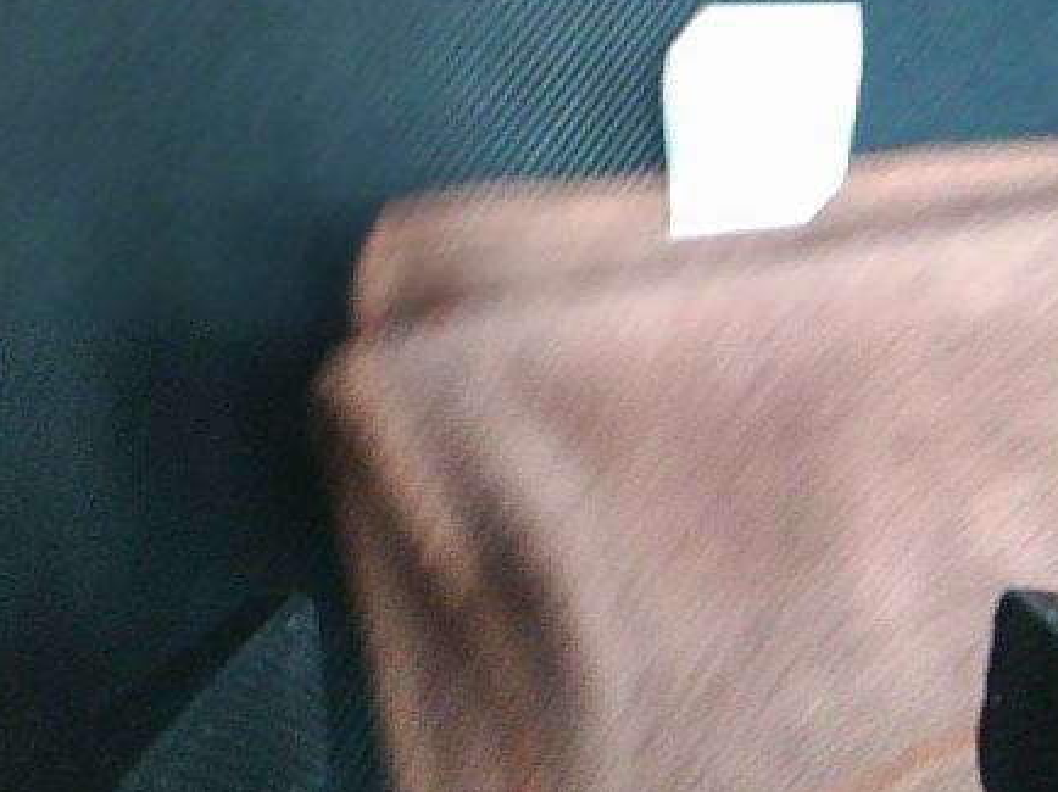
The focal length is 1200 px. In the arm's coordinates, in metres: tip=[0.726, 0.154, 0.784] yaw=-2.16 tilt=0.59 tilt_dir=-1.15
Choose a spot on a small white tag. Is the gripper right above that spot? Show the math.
Small white tag: at (759, 74)
Where the gripper would land: (518, 628)
Error right in the picture ≈ 0.039 m
Error up in the picture ≈ 0.090 m
Picture right, in the arm's axes = (cos(yaw), sin(yaw)) = (cos(-2.16), sin(-2.16)) = (-0.556, -0.831)
Picture up, in the arm's axes = (-sin(yaw), cos(yaw)) = (0.831, -0.556)
Move = error right * picture right + error up * picture up = 0.039 * (-0.556, -0.831) + 0.090 * (0.831, -0.556) = (0.053, -0.082) m
Target = tip + move = (0.726, 0.154) + (0.053, -0.082) = (0.779, 0.072) m
Length of the move = sqrt(0.053^2 + (-0.082)^2) = 0.098 m
Lined up (within 0.02 m)? 0.098 >= 0.02, so no
